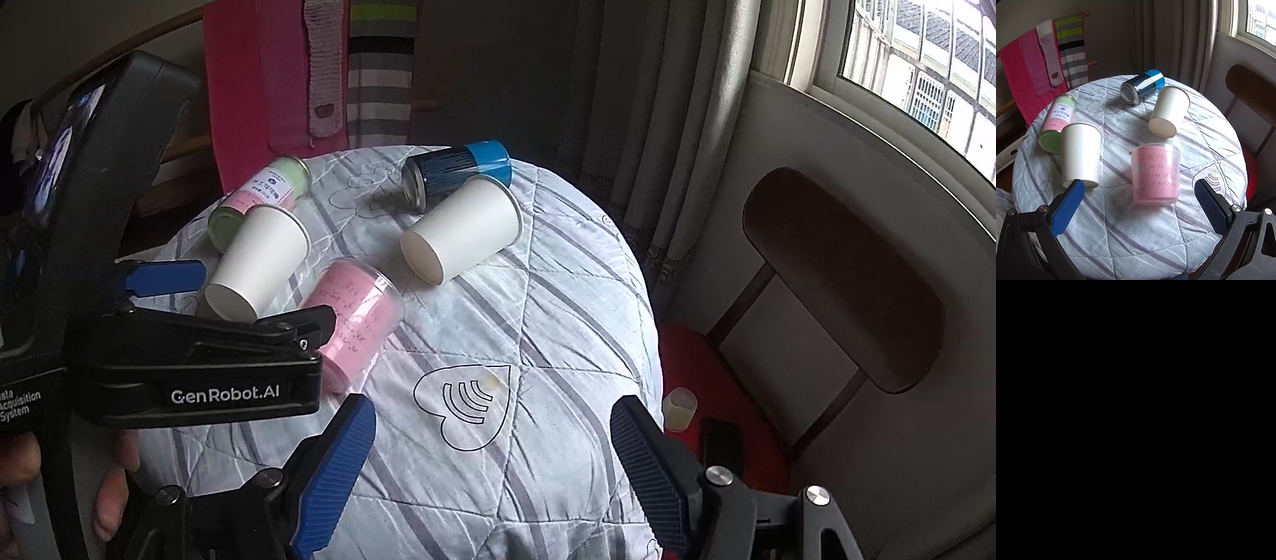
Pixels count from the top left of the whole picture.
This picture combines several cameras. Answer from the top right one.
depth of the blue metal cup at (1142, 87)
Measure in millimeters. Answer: About 293 mm.
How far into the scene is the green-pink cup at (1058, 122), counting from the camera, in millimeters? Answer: About 212 mm.
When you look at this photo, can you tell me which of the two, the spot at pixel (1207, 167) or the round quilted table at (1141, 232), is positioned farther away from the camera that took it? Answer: The spot at pixel (1207, 167).
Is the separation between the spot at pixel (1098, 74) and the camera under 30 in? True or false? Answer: False.
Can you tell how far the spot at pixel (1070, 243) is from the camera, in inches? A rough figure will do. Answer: About 5 in.
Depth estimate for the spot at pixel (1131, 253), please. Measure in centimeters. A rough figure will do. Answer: About 12 cm.
